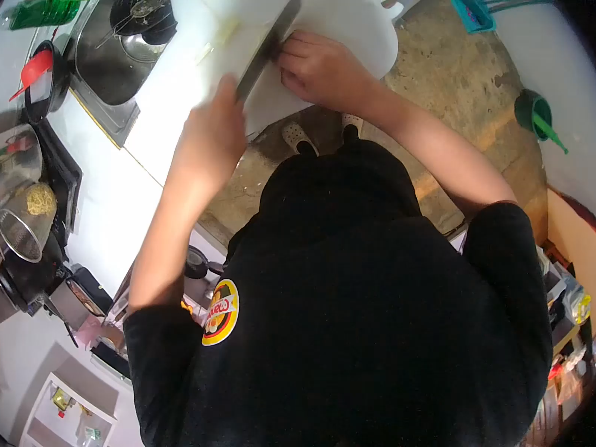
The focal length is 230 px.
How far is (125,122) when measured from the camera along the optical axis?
28.7cm

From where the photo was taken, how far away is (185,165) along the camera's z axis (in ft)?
0.638

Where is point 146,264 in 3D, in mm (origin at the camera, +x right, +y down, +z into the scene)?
(-170, 47, 217)

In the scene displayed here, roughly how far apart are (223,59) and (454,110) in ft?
4.141

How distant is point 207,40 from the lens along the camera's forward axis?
0.212m

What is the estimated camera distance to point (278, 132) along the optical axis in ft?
3.614

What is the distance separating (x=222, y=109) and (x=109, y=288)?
0.752 meters

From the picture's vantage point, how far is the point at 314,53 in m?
0.177

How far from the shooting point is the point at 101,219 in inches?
16.23

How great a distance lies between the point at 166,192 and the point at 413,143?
0.850ft

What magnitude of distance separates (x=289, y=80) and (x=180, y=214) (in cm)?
19.0

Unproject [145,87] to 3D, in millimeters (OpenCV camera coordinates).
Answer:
(-225, -210, 248)

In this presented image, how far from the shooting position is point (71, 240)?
1.542ft

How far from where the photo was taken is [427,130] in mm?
204

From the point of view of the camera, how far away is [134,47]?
311mm

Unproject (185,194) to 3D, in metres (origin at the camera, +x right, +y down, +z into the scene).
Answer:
(-0.107, -0.028, 0.202)

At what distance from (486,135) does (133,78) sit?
1568mm

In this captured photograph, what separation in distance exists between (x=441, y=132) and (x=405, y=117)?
45 mm
